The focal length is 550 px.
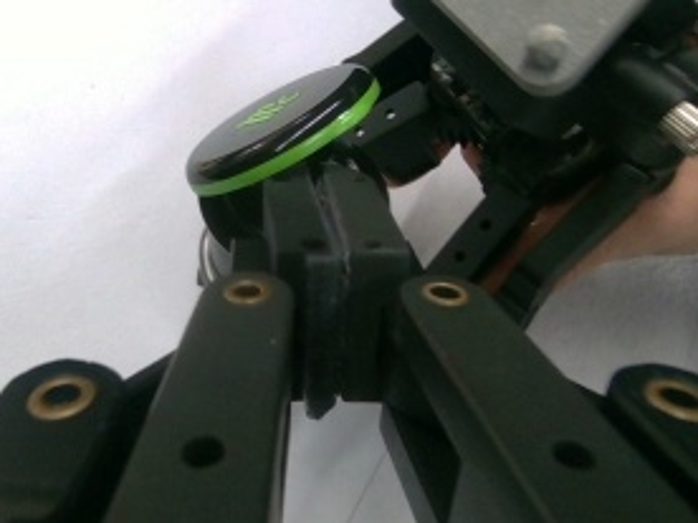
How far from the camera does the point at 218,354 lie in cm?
6.7

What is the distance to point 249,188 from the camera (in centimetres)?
12.9

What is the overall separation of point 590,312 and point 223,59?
0.694 ft

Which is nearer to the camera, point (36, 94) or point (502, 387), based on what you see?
point (502, 387)

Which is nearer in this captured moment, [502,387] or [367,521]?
[502,387]

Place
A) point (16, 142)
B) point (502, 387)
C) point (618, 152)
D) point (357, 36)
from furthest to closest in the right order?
point (357, 36) → point (16, 142) → point (618, 152) → point (502, 387)

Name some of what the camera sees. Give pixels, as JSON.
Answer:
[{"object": "flat round lid", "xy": [287, 112]}]

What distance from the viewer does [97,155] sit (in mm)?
231

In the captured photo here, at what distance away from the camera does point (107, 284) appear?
0.203 m

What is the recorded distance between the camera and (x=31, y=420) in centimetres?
5.6

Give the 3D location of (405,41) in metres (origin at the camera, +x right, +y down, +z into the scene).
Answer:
(0.014, -0.058, 0.147)

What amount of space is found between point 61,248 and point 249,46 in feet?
0.487

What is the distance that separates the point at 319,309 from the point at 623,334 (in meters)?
0.201

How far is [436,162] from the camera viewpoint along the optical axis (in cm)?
18.1

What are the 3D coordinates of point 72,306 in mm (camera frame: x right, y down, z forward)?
(-104, 17, 195)

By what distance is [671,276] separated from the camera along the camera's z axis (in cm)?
27.2

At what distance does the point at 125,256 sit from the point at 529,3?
0.574ft

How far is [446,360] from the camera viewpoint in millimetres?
69
